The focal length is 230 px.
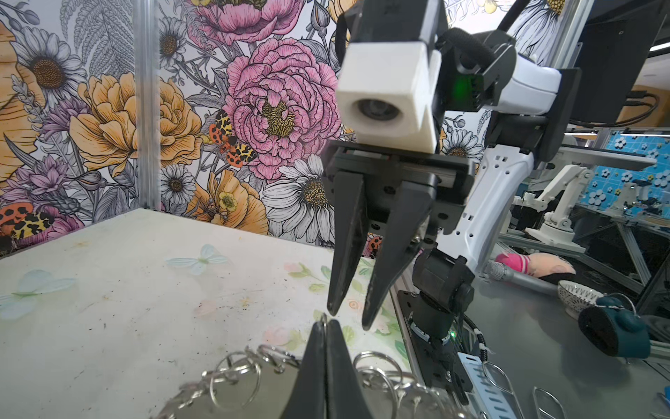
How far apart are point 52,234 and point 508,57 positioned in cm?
83.8

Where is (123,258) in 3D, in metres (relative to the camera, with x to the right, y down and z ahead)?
(-0.401, 0.106, 0.464)

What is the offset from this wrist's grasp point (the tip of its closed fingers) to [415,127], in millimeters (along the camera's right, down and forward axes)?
(37, -79, 2)

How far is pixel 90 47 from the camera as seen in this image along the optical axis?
511 mm

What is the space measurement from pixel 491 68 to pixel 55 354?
1.810ft

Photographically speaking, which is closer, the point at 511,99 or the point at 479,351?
the point at 511,99

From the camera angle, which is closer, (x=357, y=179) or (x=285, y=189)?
(x=357, y=179)

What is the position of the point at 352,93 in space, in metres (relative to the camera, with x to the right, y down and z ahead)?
(0.010, -0.038, 0.088)

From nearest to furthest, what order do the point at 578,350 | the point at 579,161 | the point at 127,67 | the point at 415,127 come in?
1. the point at 415,127
2. the point at 578,350
3. the point at 127,67
4. the point at 579,161

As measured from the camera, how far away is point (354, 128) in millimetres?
112

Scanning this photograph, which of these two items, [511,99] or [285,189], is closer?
[511,99]

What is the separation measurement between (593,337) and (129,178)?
1.18 meters

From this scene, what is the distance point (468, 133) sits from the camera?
63.9cm

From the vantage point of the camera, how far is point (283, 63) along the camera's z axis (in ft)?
2.05

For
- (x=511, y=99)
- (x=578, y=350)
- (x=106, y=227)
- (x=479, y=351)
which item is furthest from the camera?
(x=106, y=227)

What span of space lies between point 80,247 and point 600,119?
1.23 metres

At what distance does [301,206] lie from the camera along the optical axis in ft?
2.38

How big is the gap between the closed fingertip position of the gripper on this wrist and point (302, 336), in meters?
0.32

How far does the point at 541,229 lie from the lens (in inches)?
42.66

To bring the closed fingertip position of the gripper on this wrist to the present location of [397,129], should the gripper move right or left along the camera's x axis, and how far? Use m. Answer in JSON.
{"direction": "right", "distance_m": 0.032}

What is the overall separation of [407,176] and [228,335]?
1.154 ft

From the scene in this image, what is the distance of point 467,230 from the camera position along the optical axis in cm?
37.5

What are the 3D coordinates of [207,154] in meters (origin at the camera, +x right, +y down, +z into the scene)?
(-0.355, -0.130, 0.702)

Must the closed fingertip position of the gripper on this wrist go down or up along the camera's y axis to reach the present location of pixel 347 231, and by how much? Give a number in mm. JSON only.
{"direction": "up", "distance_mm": 34}

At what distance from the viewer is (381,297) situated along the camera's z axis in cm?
12.8

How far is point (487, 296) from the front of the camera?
0.58 metres

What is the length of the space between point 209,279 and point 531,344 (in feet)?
2.09
